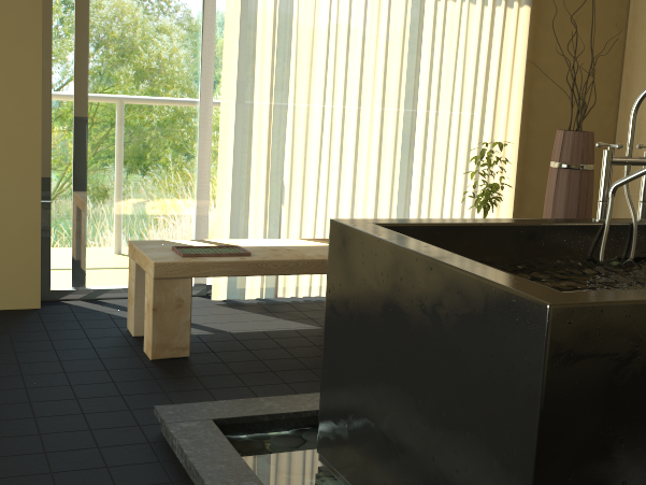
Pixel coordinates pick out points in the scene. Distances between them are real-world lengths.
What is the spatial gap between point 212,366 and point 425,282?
1778mm

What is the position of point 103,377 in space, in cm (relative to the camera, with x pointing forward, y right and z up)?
(358, -82, -51)

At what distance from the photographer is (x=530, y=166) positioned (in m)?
5.47

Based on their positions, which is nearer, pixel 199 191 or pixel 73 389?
pixel 73 389

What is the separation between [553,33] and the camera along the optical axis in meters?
5.38

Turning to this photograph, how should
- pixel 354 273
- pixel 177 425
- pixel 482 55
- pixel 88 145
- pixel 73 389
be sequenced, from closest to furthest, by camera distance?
pixel 354 273, pixel 177 425, pixel 73 389, pixel 88 145, pixel 482 55

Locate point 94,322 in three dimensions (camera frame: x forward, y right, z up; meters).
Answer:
(4.37, -1.04, -0.36)

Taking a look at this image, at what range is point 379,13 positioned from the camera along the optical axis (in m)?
4.92

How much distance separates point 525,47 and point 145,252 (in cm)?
254

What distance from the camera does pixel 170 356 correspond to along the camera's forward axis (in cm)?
385

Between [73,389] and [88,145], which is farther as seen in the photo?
[88,145]

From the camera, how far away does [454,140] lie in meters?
5.22

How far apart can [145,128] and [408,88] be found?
54.9 inches

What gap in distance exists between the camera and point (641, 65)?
5.45m

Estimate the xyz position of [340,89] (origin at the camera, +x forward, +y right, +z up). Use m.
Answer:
(4.90, 0.09, 0.78)

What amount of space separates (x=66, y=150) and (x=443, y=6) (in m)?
2.09

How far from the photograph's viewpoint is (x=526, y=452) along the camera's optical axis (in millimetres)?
1830

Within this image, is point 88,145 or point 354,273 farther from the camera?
point 88,145

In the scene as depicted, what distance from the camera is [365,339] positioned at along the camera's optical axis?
2506 mm

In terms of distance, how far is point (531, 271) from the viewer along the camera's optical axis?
106 inches

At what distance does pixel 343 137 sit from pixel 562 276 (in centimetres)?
245

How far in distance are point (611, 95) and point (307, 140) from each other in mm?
1947

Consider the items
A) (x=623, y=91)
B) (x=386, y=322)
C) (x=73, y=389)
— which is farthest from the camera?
(x=623, y=91)
